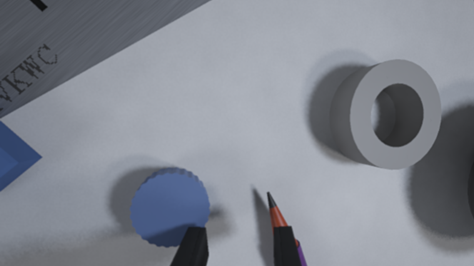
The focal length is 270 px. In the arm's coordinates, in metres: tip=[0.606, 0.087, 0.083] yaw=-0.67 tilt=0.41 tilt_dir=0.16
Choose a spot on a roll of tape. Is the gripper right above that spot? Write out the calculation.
Roll of tape: at (410, 115)
Going straight down, the gripper lands at: (231, 221)
Error right in the picture ~ 0.099 m
Error up in the picture ~ 0.053 m
Picture right, in the arm's axes = (cos(yaw), sin(yaw)) = (cos(-0.67), sin(-0.67)) = (0.784, -0.621)
Picture up, in the arm's axes = (-sin(yaw), cos(yaw)) = (0.621, 0.784)
Move = error right * picture right + error up * picture up = 0.099 * (0.784, -0.621) + 0.053 * (0.621, 0.784) = (0.111, -0.020) m
Goal = tip + move = (0.606, 0.087) + (0.111, -0.020) = (0.717, 0.067) m
Length of the move = sqrt(0.111**2 + (-0.020)**2) = 0.113 m
Lined up (within 0.02 m)? 0.113 >= 0.02, so no
